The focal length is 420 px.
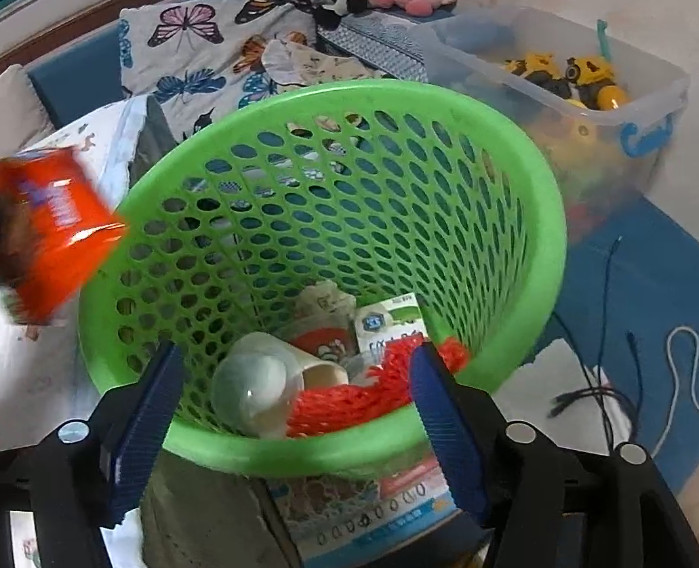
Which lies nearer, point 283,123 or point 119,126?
point 283,123

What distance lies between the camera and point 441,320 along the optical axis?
400 mm

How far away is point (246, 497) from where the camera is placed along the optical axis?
0.290 metres

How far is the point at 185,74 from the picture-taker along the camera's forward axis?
97.4 cm

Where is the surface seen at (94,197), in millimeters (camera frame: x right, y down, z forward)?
(-103, -34, 145)

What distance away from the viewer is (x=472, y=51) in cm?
71.7

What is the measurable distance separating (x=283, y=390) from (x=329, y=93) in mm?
211

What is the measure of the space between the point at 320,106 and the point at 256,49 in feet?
2.964

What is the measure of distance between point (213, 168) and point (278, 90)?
760 mm

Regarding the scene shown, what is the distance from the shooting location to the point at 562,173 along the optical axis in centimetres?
51.3

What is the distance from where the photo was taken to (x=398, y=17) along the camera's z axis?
879 millimetres

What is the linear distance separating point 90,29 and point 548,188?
158.1 cm

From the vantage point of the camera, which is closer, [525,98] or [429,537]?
[429,537]

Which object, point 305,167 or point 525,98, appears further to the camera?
point 525,98

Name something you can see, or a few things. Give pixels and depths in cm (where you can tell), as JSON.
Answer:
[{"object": "clear toy bin", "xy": [584, 89]}, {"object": "white cup", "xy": [260, 386], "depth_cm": 25.4}, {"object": "basket", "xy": [224, 183], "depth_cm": 30.7}, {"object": "red net", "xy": [353, 401]}, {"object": "printed box", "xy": [361, 522], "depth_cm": 34.7}]

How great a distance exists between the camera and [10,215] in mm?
134

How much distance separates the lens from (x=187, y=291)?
300 millimetres

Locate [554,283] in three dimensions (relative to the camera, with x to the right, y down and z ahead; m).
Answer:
(0.081, 0.002, 0.151)
